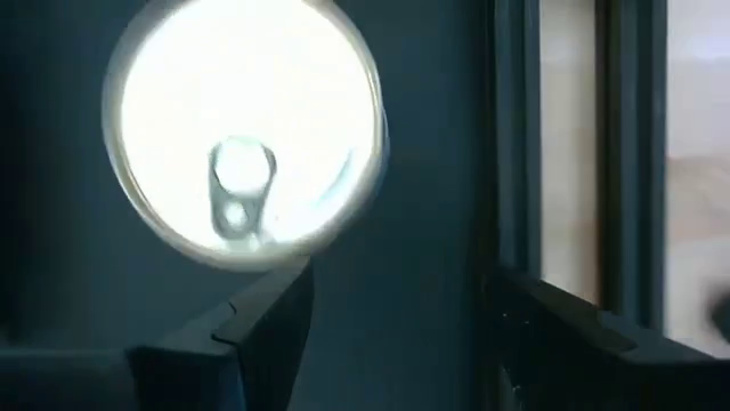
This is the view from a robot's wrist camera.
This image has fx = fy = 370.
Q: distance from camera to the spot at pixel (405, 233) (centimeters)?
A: 18.4 cm.
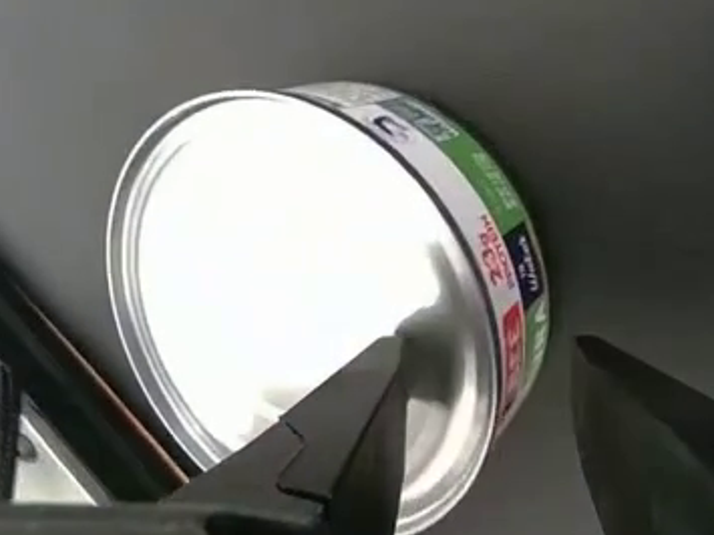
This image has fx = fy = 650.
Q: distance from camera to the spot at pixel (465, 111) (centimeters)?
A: 11.9 cm.
